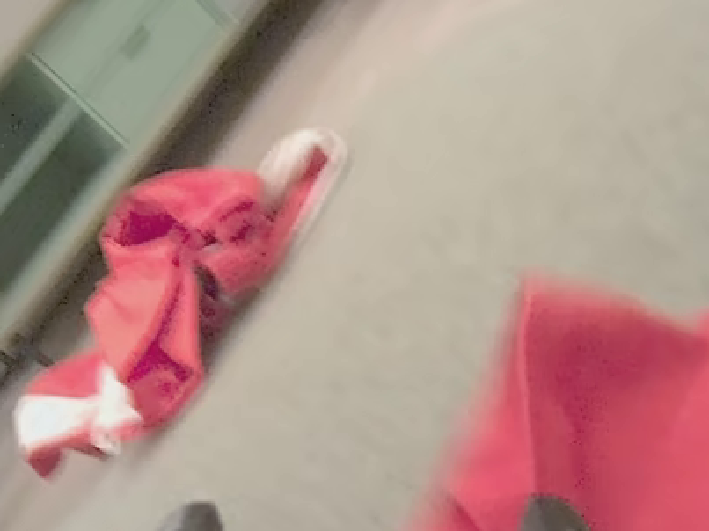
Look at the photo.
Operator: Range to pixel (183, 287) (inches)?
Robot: Depth: 16.6 in.
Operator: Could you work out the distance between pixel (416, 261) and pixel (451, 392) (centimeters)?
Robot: Straight line: 8.4 cm.
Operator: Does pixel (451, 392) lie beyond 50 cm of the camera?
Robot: Nope
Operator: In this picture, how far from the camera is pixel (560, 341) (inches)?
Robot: Approximately 5.1 in.
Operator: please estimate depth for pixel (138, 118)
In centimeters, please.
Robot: Maybe 221.8 cm.
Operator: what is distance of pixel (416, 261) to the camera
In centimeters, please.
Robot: Estimated at 32.5 cm.
